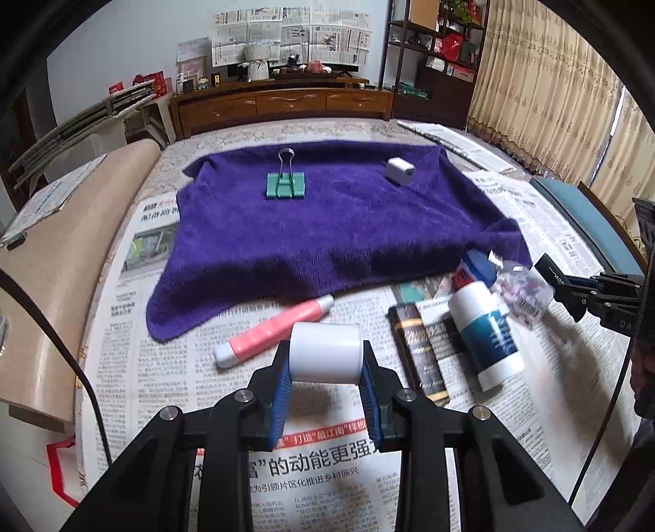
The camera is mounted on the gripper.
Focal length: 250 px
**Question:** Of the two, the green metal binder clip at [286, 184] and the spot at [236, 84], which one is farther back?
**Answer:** spot at [236, 84]

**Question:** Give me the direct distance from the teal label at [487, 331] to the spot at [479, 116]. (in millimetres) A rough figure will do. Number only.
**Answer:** 2972

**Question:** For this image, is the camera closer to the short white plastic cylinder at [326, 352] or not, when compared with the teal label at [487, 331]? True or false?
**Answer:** True.

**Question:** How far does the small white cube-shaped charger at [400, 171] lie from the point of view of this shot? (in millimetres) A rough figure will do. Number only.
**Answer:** 280

